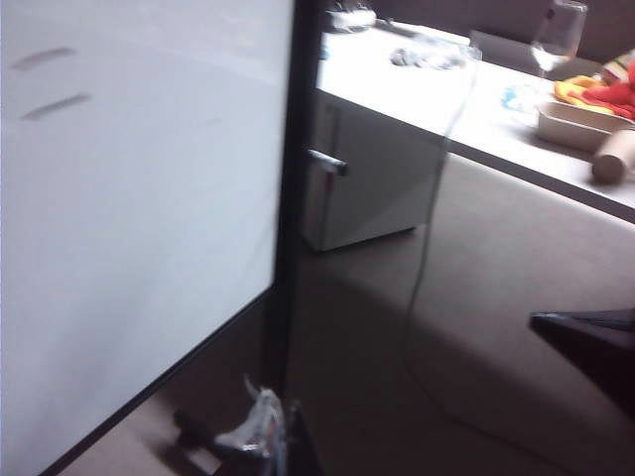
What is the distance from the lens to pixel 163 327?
437mm

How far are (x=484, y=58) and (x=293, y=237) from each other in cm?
107.6

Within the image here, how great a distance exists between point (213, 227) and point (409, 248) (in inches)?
58.22

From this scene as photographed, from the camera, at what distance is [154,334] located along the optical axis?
0.430 m

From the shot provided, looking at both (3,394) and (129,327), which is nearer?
(3,394)

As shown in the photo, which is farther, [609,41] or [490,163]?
[609,41]

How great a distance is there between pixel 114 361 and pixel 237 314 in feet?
0.568

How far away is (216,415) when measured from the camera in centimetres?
120.3

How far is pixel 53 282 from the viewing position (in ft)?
1.017

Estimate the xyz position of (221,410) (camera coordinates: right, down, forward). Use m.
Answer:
(-0.280, 0.459, 1.215)

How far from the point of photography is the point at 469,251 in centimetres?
186.5

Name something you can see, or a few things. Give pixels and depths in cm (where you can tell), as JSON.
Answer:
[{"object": "wine glass", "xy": [558, 36]}, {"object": "white cabinet", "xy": [368, 188], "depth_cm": 161.5}, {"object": "tray", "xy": [580, 123], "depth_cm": 90.7}, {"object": "table", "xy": [515, 140], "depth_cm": 87.1}, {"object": "whiteboard", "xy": [129, 248], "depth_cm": 35.6}]

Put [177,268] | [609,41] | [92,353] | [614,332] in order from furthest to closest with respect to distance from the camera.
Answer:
[609,41]
[177,268]
[92,353]
[614,332]

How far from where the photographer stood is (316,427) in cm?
119.1

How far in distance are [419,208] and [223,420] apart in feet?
3.619

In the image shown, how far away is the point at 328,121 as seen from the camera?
137.3cm

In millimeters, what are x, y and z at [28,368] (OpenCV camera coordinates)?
(-213, 93, 323)

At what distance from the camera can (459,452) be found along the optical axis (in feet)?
3.867
